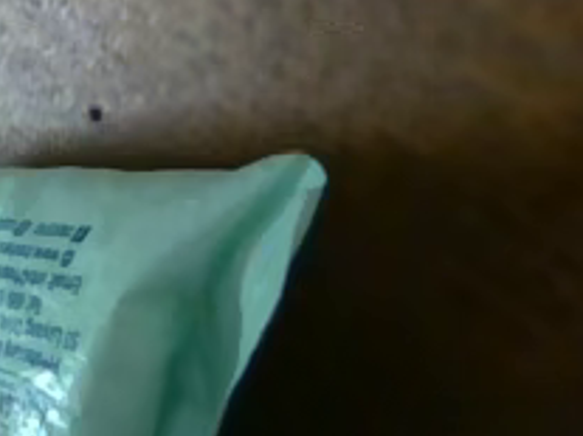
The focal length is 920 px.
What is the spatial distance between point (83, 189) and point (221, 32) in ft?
0.07

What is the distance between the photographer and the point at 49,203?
89 mm

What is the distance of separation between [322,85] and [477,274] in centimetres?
2.1

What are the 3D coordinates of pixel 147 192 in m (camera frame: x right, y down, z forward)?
(-0.014, -0.002, 0.087)

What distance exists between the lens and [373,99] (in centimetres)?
8.4

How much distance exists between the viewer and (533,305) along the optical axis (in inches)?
3.22

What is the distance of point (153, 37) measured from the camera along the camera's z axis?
9.6 centimetres

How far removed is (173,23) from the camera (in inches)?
3.68

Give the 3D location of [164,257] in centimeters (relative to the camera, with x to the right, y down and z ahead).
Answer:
(-1.1, 0.3, 8.1)

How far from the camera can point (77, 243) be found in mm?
85

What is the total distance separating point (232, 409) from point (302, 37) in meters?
0.04

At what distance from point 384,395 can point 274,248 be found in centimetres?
2.0

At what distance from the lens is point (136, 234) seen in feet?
0.27

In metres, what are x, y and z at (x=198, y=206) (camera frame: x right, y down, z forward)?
(-0.009, -0.001, 0.083)

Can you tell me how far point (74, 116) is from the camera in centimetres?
10.7

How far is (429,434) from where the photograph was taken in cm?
9.2

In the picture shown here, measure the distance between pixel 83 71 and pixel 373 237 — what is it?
3.9 centimetres
